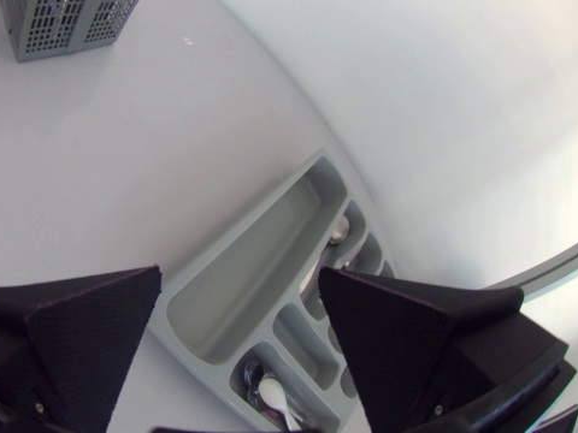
**Which of the surface at 438,79 and the surface at 143,28 is at the greater distance from the camera?**
The surface at 438,79

**Say which is nearer to the lens: the surface at 62,212 or the surface at 246,410.**
The surface at 62,212

**State how much farther from the camera the surface at 87,70 is than the surface at 86,380.**
17 centimetres

**Depth estimate for the surface at 264,82, please.**
50 centimetres

**Estimate the real-world distance between the surface at 438,79 and the surface at 246,410.**
69 centimetres

